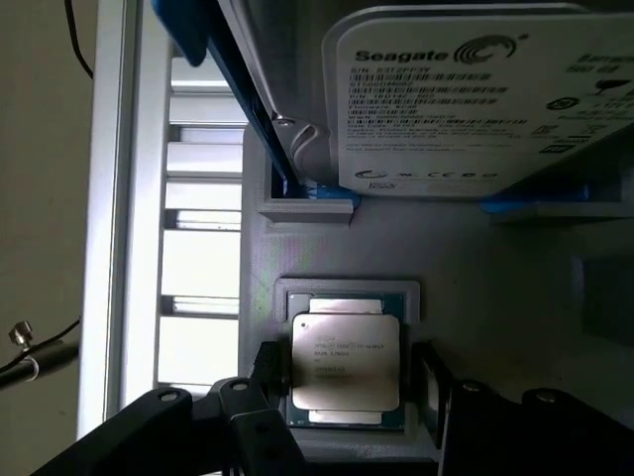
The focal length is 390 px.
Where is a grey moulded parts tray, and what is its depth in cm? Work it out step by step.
Position in the image: (502, 292)
Edges: (241, 250), (584, 297)
Size in pixels = √((584 − 241)² + (297 − 250)²) = 346 px
Physical size ≈ 14.3 cm
Depth = focal length × physical size / size in pixels = 390 × 14.3 / 346 = 16.1 cm
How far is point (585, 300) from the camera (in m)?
0.158
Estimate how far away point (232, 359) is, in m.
0.172
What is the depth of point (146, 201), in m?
0.178
